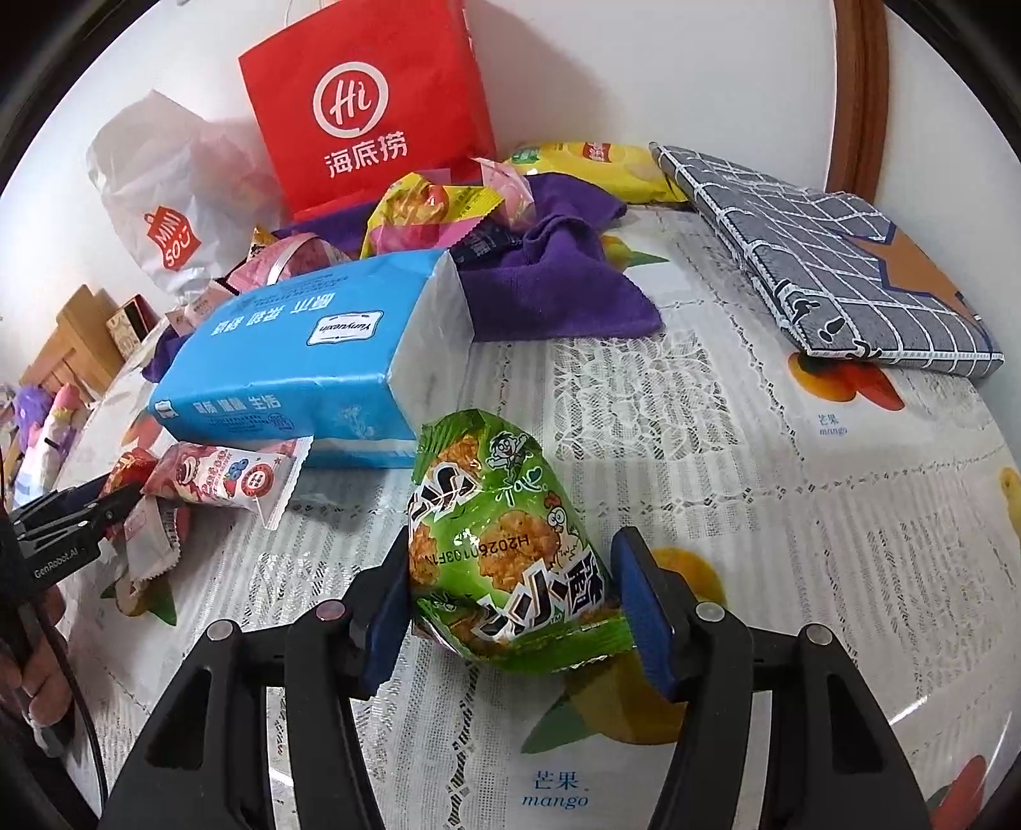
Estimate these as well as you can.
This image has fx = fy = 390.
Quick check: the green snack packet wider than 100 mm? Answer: No
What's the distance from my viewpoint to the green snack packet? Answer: Approximately 90 mm
